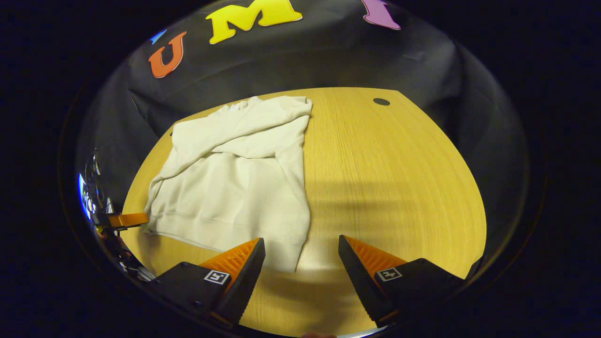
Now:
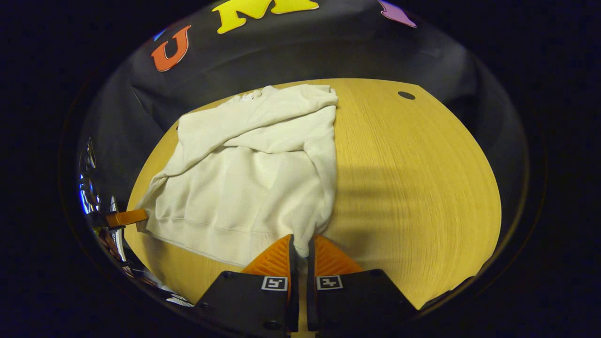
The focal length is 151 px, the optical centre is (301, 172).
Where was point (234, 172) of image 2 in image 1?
[219, 173]
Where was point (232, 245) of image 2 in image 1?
[214, 232]
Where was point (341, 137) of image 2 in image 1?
[309, 143]
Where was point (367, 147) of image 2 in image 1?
[332, 152]
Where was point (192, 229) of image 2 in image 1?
[181, 220]
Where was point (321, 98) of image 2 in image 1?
[296, 109]
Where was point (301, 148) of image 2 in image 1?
[273, 155]
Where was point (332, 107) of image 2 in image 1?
[306, 117]
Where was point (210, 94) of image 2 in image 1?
[202, 102]
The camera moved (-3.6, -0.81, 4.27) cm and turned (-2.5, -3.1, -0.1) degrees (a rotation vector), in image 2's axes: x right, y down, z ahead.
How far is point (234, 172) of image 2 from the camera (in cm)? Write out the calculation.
Match in image 1: (219, 173)
Lens distortion: too large to triangulate
Depth ≈ 21.7 cm
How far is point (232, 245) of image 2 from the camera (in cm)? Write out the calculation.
Match in image 1: (214, 232)
Lens distortion: too large to triangulate
Depth ≈ 15.5 cm
